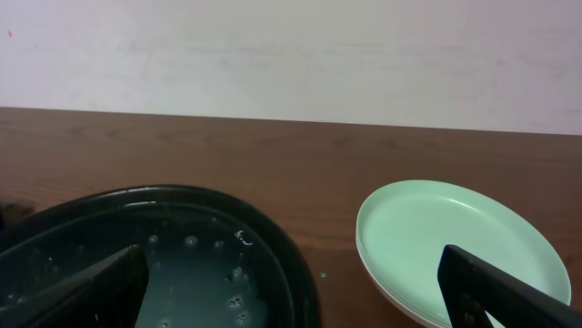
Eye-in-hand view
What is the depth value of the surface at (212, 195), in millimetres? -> I'd say 375mm.
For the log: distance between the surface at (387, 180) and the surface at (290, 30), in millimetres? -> My estimate is 315mm.
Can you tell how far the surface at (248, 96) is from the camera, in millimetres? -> The depth is 602mm.
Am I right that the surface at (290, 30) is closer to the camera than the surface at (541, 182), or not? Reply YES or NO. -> NO.
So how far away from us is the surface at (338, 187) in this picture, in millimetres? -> 418mm, roughly.
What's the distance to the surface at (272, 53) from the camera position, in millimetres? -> Estimated at 554mm.
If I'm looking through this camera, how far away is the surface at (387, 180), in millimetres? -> About 431mm.
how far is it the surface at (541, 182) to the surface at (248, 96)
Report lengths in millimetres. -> I get 511mm.
